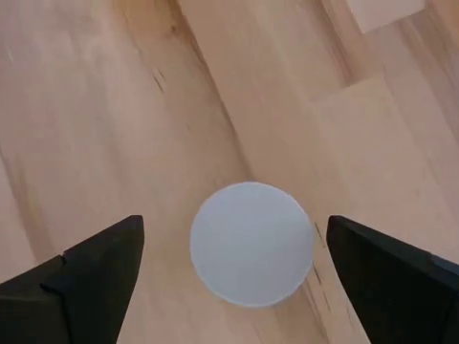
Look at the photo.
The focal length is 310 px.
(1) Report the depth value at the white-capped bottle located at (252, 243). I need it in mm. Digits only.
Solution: 110
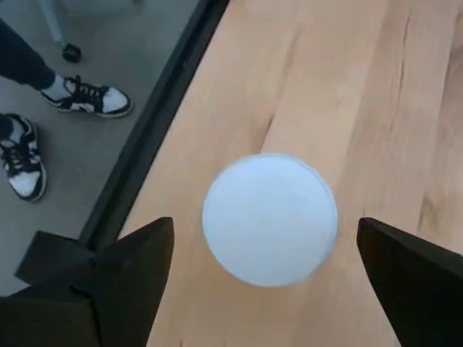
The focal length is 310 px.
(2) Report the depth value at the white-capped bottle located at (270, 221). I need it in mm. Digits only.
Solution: 102
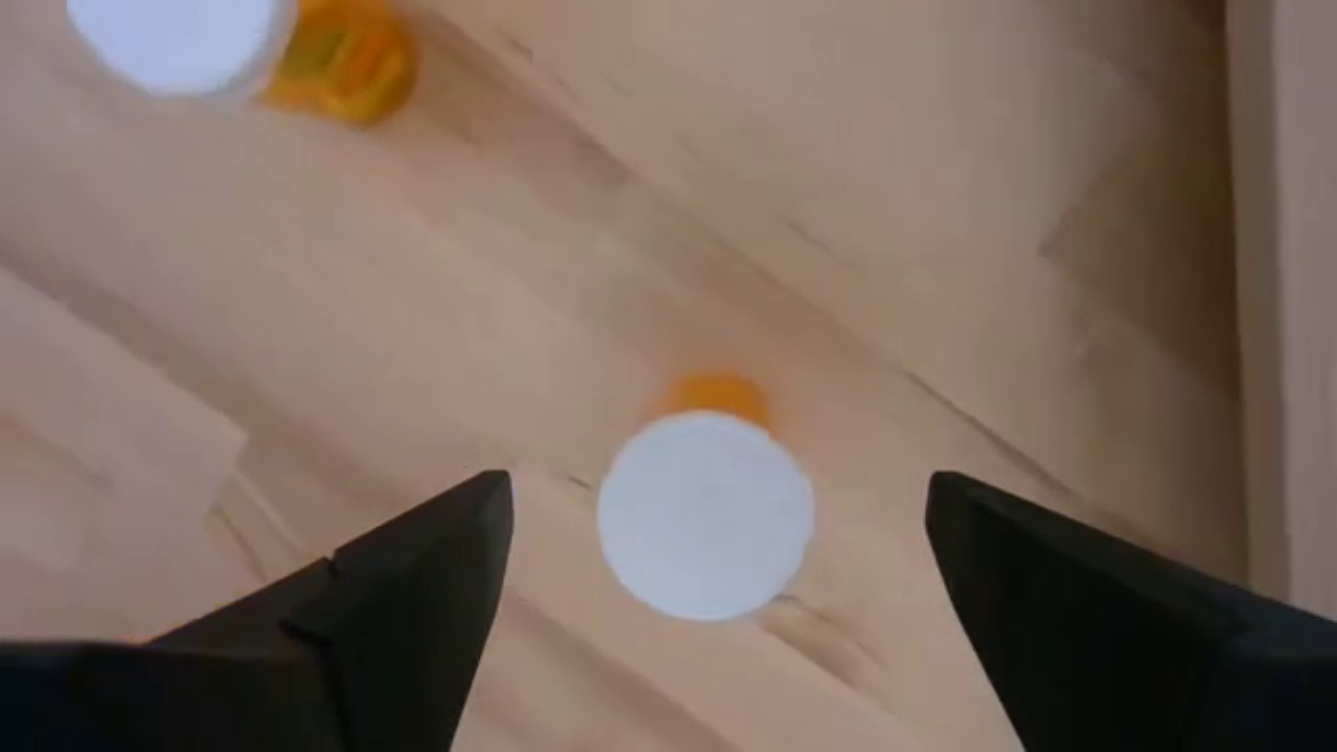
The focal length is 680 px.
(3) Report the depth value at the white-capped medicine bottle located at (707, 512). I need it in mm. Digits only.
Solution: 139
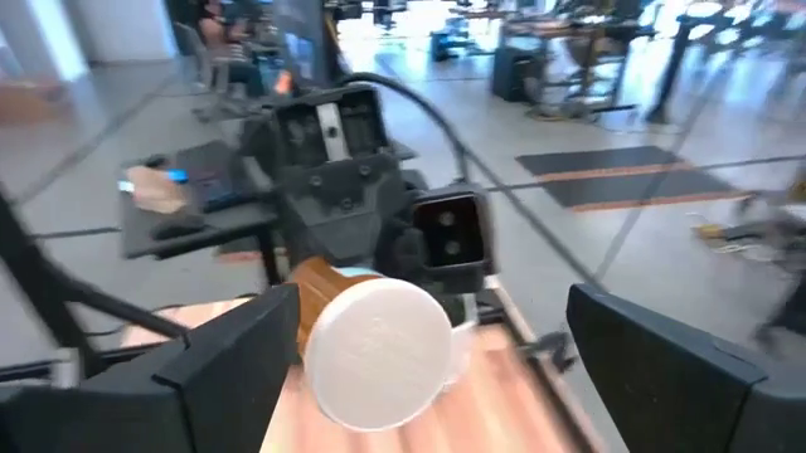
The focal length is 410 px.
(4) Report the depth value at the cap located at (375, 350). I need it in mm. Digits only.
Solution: 114
